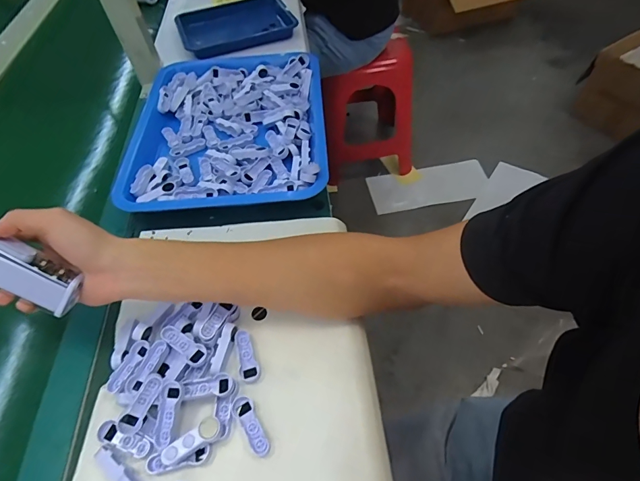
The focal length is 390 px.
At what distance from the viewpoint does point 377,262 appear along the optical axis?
0.350m

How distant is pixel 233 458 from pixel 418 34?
7.562 ft

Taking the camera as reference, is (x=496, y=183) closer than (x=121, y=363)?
No

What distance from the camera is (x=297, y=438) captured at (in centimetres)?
32.9

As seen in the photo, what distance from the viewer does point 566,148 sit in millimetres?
1306

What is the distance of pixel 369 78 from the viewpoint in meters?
1.252

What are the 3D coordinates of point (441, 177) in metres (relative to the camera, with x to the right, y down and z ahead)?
(0.463, -0.242, 1.470)

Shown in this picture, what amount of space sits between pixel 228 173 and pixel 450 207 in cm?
107.8

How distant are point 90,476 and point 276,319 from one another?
0.194 metres

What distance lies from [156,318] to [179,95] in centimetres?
37.0

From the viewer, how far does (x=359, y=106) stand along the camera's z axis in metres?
1.627

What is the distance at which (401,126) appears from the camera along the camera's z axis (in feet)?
4.453

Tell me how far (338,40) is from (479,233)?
3.095ft

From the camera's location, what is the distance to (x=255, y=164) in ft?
1.652

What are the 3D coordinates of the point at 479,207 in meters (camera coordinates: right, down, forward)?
(0.581, -0.121, 1.402)

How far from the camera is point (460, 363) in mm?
1061

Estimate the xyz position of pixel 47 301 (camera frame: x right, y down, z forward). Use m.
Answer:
(-0.231, 0.051, 0.326)

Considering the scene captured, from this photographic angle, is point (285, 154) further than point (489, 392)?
No

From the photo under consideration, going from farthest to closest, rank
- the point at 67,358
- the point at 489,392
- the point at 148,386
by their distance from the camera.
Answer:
1. the point at 489,392
2. the point at 67,358
3. the point at 148,386

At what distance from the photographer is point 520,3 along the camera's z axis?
1993 millimetres

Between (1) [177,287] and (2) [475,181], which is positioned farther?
(2) [475,181]

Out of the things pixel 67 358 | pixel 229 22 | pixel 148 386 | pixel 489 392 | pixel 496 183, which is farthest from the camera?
pixel 496 183

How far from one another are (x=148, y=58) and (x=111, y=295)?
1.462ft
